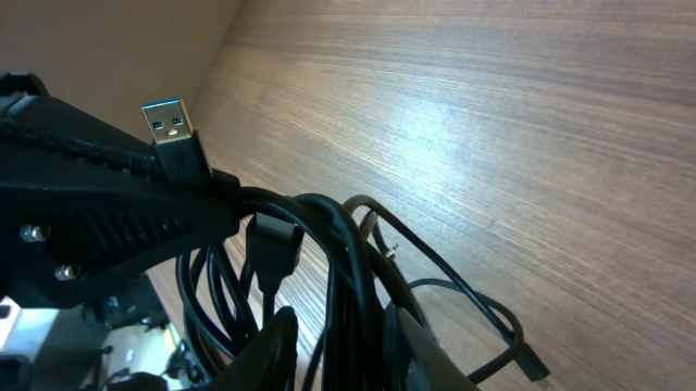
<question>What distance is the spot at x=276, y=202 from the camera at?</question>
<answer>4.9 in</answer>
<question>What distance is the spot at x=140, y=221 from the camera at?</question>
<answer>4.6 in</answer>
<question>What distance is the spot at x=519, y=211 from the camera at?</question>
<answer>12.7 in</answer>
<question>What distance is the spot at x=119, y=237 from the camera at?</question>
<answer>4.7 in</answer>
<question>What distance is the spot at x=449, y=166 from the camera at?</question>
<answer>14.8 in</answer>
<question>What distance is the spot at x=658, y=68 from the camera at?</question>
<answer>11.2 in</answer>
